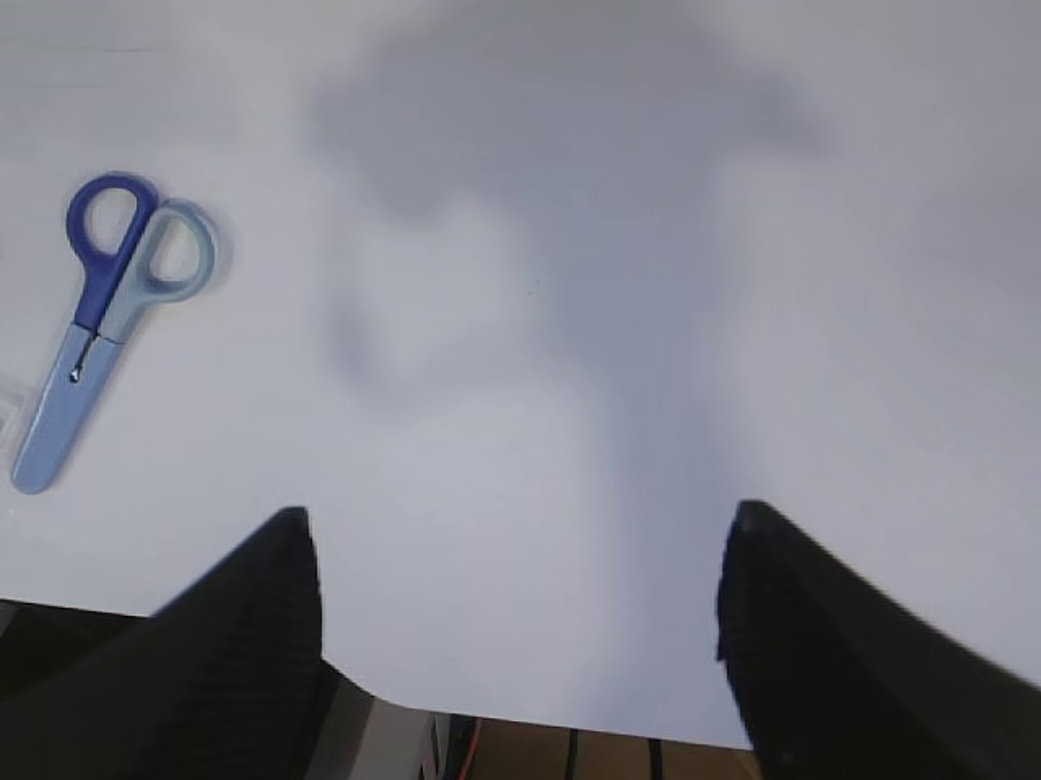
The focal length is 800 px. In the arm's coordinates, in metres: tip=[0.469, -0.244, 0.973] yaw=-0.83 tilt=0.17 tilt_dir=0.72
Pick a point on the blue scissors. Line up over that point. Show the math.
Blue scissors: at (121, 285)
Spot straight below the gripper: (504, 305)
Offset right in the picture ≈ -0.135 m
Offset up in the picture ≈ 0.008 m
Picture right, in the arm's axes = (cos(yaw), sin(yaw)) = (cos(-0.83), sin(-0.83)) = (0.675, -0.738)
Picture up, in the arm's axes = (-sin(yaw), cos(yaw)) = (0.738, 0.675)
Move = offset right * picture right + offset up * picture up = -0.135 * (0.675, -0.738) + 0.008 * (0.738, 0.675) = (-0.085, 0.105) m
Goal = tip + move = (0.469, -0.244) + (-0.085, 0.105) = (0.384, -0.139) m
Length of the move = sqrt((-0.085)^2 + 0.105^2) = 0.135 m
Already lined up (within 0.02 m)? 0.135 >= 0.02, so no
